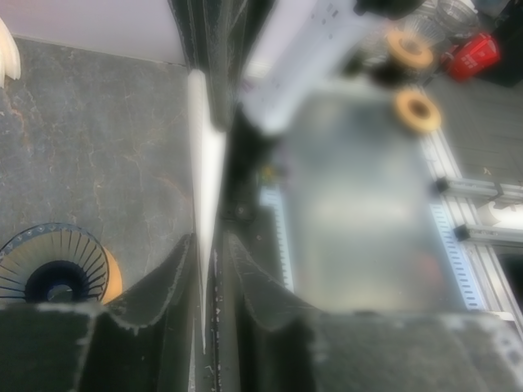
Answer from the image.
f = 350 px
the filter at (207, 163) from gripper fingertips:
0.03 m
